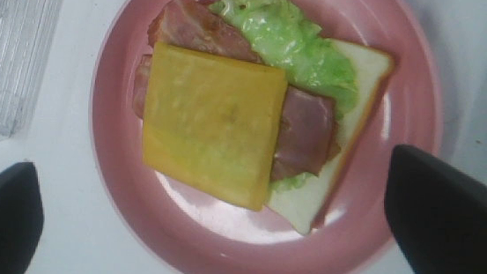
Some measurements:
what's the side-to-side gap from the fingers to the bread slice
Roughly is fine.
right by 5 centimeters
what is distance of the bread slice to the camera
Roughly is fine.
25 centimeters
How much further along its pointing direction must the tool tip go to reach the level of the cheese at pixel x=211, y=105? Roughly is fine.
13 centimeters
